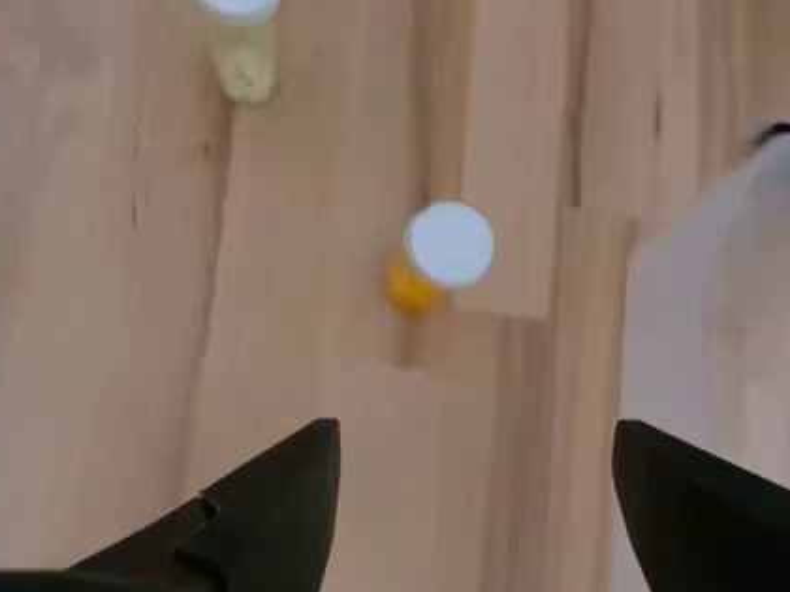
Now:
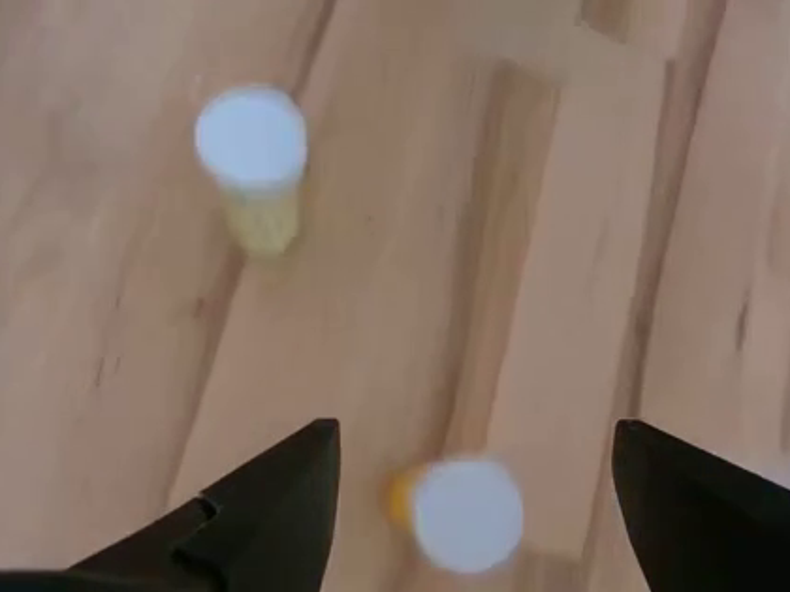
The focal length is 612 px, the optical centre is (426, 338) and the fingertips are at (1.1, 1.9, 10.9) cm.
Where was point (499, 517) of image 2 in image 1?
[475, 240]
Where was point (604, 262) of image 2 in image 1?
[537, 71]
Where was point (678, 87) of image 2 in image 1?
out of view
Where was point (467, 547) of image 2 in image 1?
[453, 257]
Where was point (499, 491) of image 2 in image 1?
[474, 224]
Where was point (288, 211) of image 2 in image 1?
[268, 54]
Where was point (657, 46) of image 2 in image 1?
out of view
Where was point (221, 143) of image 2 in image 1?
out of view
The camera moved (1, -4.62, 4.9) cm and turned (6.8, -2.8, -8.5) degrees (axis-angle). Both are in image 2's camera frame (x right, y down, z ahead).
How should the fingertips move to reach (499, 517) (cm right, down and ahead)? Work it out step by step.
Match in image 1: (475, 240)
Lens distortion: small
Without the rotation = (475, 240) rotated by (-6.8, 2.8, 8.5) degrees = (513, 323)
Parallax in y = 323 - 517 = -194 px
Pixels from centre = 323 - 338 = -15 px
Depth = (focal length * move down - pixels from centre * move ahead) / parallax = (612 * (-4.62) - (-15) * 4.9) / (-194) = (-2827.44 - (-73.5)) / (-194) = -2753.94 / (-194) = 14.2 cm
Right of the camera = (x - centre x) * depth / focal length = (499 - 426) * 14.2 / 612 = 1.7 cm
Down from the camera = (y - centre y) * depth / focal length = (517 - 338) * 14.2 / 612 = 4.2 cm
From the fingertips = (right, down, depth) - fingertips = (1.7, 4.2, 14.2) - (1.1, 1.9, 10.9) = (0.6, 2.3, 3.3) cm
Would the fingertips close on that exact spot? no
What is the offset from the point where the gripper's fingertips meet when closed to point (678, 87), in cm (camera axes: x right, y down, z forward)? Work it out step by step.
Match in image 1: out of view, so can't triangulate
Depth: about 26.0 cm
Right of the camera: about 10.8 cm
Down from the camera: about -10.8 cm
From the fingertips = (right, down, depth) - fingertips = (10.8, -10.8, 26.0) - (1.1, 1.9, 10.9) = (9.7, -12.7, 15.1) cm
Would the fingertips close on that exact spot? no
